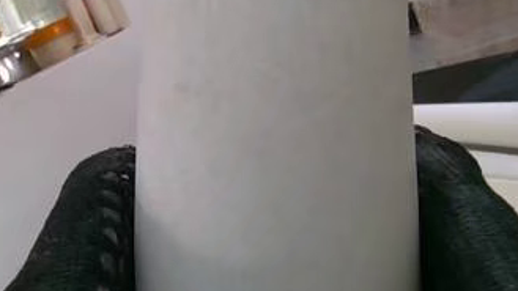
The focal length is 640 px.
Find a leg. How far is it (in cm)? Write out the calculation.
Position in the image: (276, 175)
Opposite edges: (138, 165), (413, 153)
Span in the image = sqrt((413 - 138)^2 + (165 - 153)^2) = 275 px
Actual span ≈ 3.0 cm
Depth = focal length * actual span / span in the image = 640 * 3.0 / 275 = 7.0 cm
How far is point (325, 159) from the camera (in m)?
0.066
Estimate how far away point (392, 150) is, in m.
0.066
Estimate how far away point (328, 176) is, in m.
0.066
